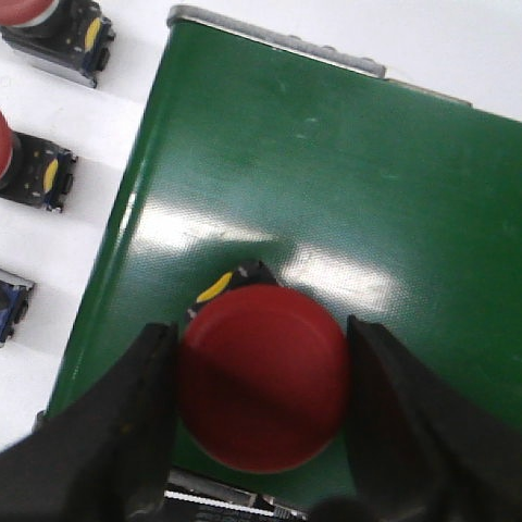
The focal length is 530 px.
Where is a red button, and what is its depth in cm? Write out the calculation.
Position in the image: (264, 375)
Endpoints: (262, 282), (262, 473)
Apparent size = 473 - 282 = 191 px
Actual size ≈ 3.9 cm
Distance from the camera = focal length * actual size / apparent size = 530 * 3.9 / 191 = 10.8 cm
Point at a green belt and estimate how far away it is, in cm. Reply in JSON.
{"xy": [368, 208], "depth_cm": 18.9}
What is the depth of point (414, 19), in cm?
26.5
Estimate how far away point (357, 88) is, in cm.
19.0
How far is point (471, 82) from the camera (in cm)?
26.4
